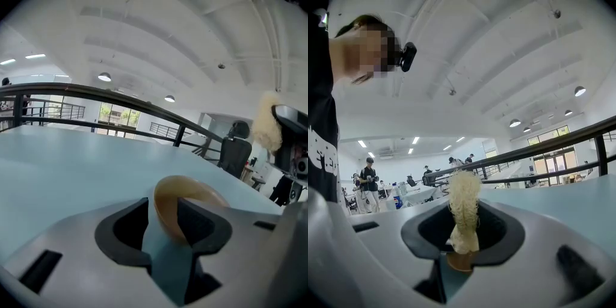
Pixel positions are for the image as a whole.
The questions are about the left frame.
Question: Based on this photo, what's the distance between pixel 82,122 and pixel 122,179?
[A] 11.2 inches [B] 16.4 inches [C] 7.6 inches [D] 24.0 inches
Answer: [D]

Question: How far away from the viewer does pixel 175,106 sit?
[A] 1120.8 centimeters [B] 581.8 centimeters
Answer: [B]

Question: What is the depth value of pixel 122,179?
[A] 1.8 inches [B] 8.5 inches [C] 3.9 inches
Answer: [B]

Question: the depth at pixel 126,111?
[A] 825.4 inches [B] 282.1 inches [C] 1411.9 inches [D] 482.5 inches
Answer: [B]

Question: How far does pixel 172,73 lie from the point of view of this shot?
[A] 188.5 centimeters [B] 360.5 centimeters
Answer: [B]

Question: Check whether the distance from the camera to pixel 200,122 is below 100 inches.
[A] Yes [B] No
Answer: [B]

